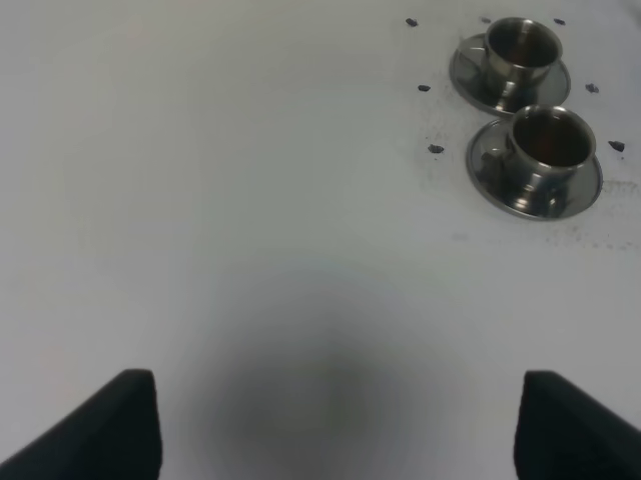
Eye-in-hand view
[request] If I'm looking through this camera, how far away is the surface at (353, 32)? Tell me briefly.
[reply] Approximately 50.4cm.
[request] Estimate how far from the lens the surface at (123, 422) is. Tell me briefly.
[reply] 10.1cm from the camera.
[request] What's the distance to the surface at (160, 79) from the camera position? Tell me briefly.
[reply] I'd estimate 46.0cm.
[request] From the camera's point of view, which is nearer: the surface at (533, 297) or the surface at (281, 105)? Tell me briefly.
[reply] The surface at (533, 297) is closest.
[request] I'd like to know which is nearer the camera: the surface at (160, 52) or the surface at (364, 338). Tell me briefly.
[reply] The surface at (364, 338), I think.
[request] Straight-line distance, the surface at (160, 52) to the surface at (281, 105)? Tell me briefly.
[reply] roughly 10.8cm
